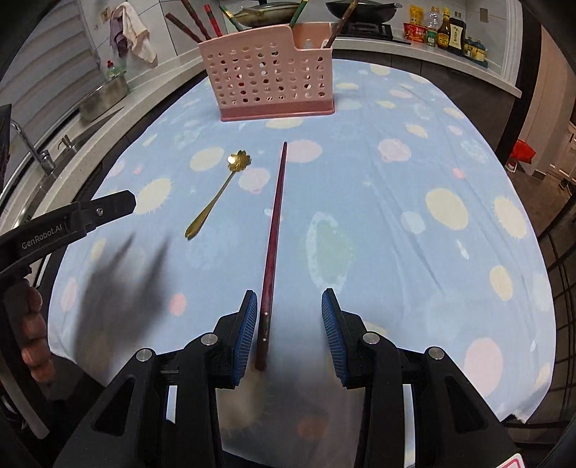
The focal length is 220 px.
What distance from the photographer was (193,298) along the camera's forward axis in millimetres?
164

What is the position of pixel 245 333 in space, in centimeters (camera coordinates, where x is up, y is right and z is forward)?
(-4.1, -2.0, 9.4)

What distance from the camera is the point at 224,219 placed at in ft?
0.67

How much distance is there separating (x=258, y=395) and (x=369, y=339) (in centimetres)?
9.2

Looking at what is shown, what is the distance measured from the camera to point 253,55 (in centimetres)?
21.7

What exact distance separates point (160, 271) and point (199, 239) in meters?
0.05

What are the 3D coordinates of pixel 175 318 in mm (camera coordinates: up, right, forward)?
(-62, -92, 156)

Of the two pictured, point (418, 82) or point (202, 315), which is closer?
point (202, 315)

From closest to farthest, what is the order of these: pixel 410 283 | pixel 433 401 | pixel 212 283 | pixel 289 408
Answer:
pixel 433 401
pixel 289 408
pixel 410 283
pixel 212 283

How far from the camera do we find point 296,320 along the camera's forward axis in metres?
0.15

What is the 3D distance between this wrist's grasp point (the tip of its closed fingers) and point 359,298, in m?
0.05

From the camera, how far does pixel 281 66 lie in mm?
230

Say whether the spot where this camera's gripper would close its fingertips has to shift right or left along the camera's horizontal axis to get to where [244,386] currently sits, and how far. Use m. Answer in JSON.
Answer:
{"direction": "left", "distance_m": 0.031}

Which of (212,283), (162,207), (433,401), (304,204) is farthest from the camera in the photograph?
(162,207)

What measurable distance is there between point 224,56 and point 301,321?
1.096 ft

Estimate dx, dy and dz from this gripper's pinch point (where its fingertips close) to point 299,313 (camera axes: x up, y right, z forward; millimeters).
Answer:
(-13, 6, 20)

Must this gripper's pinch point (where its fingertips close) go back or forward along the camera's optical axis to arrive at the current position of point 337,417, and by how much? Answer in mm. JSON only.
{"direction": "back", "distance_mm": 23}

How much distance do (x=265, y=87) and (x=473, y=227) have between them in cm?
31.4

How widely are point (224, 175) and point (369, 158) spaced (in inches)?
6.46

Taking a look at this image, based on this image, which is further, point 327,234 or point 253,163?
point 253,163

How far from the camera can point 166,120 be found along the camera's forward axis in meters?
0.37

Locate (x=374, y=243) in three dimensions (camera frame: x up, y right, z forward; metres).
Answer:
(-0.001, 0.069, 0.171)

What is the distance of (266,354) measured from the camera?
0.446 feet

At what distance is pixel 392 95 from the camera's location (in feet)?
1.06

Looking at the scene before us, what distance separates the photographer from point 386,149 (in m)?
0.23

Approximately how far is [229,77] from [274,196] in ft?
0.71
